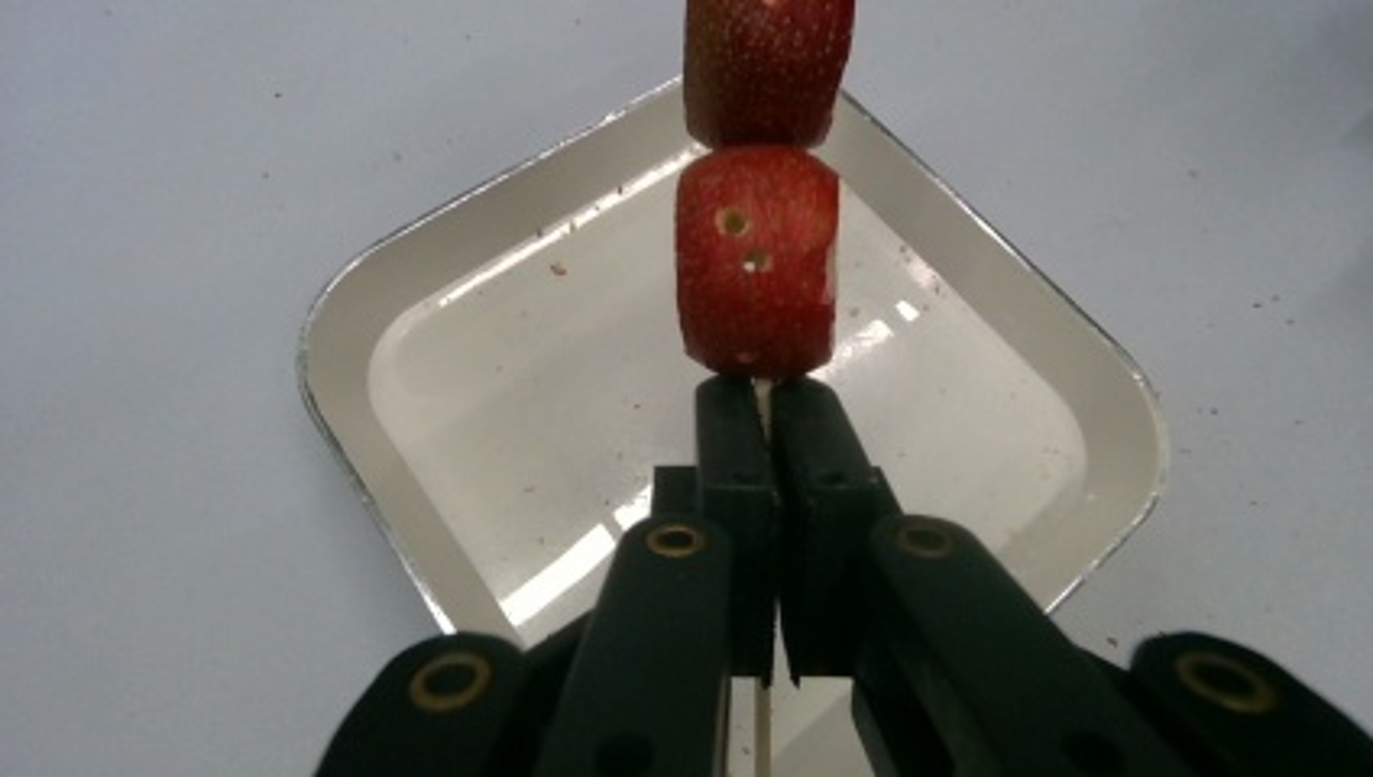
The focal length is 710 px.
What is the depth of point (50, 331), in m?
0.166
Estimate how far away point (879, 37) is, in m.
0.221
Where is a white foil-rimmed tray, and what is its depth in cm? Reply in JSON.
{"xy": [497, 373], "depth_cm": 16.5}
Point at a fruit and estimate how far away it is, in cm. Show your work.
Location: (756, 189)
Edge pixels: (756, 147), (756, 377)
Size in the image = 377 - 147 = 230 px
Actual size ≈ 2.9 cm
Depth = focal length × actual size / size in the image = 710 × 2.9 / 230 = 9.0 cm
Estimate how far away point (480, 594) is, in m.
0.145
